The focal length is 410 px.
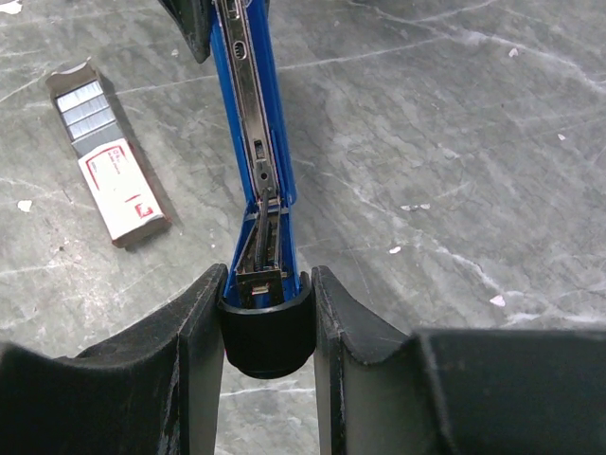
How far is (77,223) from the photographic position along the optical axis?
0.28 m

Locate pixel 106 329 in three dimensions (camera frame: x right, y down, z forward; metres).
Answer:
(-0.130, 0.067, 0.266)

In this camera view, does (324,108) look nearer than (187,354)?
No

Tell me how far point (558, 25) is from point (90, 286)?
407mm

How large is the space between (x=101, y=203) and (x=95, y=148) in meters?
0.05

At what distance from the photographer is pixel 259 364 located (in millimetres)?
126

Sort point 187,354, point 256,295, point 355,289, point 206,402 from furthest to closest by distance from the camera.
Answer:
1. point 355,289
2. point 256,295
3. point 206,402
4. point 187,354

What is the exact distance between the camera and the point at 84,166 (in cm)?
27.6

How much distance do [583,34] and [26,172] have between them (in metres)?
0.44

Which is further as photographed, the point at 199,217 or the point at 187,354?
the point at 199,217

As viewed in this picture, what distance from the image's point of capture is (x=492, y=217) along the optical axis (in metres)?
0.29

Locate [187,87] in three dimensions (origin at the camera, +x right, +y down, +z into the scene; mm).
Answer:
(-89, -107, 312)

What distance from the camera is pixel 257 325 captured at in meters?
0.12

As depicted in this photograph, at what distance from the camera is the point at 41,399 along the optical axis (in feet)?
0.13

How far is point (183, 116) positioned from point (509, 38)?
0.26 m

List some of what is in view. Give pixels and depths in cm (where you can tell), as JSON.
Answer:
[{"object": "chrome magazine rail", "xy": [248, 85]}, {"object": "staples", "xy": [87, 105], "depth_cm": 29.8}]

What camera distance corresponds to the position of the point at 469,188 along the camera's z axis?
0.30m

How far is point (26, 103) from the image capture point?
306mm
